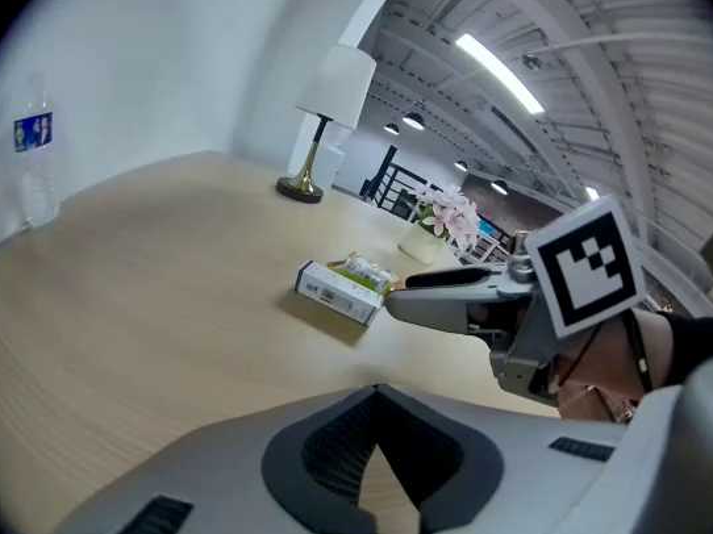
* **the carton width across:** 4.1 cm
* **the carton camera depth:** 22.2 cm
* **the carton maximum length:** 10.2 cm
